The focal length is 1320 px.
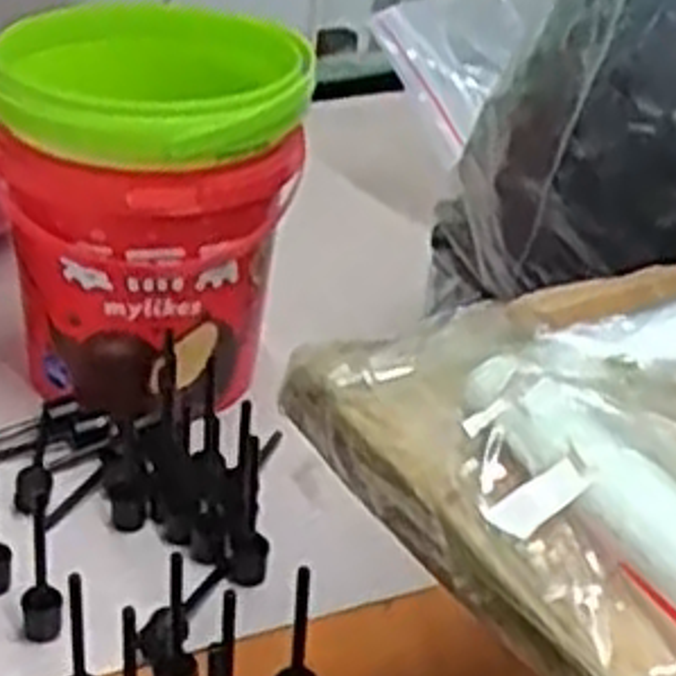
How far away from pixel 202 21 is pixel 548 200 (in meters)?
0.198

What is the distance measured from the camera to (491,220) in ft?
1.789

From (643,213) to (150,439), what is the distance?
0.217 m

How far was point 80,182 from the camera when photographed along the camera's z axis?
516 millimetres

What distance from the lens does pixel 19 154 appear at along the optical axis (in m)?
0.530

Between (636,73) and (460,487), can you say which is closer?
(460,487)

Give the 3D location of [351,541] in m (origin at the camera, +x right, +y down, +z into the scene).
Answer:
(0.005, 0.081, 0.530)

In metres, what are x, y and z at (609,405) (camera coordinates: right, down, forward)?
(0.069, 0.017, 0.345)

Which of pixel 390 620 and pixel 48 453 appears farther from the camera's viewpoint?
pixel 48 453

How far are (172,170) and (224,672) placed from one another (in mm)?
198

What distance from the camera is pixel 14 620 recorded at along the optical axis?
47.4cm

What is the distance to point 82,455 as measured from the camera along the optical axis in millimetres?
553

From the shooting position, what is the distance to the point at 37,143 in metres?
0.520

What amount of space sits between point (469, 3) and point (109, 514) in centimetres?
40.1

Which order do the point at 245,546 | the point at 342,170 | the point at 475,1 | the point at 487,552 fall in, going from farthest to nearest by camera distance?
1. the point at 342,170
2. the point at 475,1
3. the point at 245,546
4. the point at 487,552

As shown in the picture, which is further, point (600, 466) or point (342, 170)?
point (342, 170)

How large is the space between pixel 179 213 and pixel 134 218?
1.8 centimetres

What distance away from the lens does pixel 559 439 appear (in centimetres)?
33.2

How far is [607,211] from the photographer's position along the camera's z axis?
1.610 ft

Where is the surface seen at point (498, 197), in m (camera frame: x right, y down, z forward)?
(0.063, -0.056, 0.539)

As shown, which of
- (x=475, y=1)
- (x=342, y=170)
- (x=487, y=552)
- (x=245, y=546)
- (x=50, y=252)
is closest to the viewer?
(x=487, y=552)

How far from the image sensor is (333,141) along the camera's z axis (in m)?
0.950

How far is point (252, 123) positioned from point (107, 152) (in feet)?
0.189
